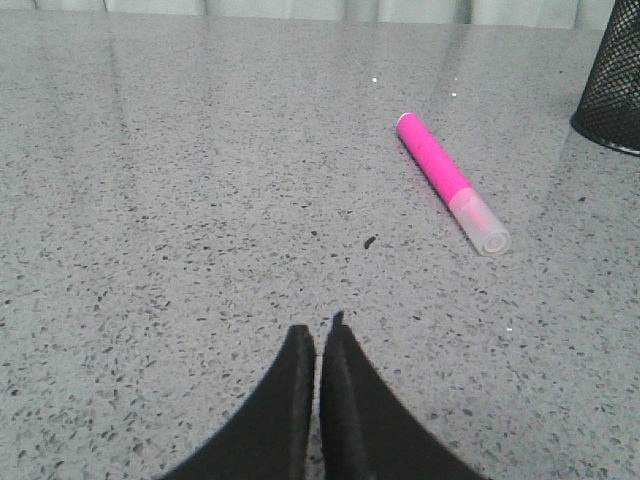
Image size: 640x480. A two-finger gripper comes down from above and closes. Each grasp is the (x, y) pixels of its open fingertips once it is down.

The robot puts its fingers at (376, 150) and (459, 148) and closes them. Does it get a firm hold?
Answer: Yes

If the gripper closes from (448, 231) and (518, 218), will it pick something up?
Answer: No

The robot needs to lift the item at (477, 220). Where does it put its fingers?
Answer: [[407, 178], [468, 175]]

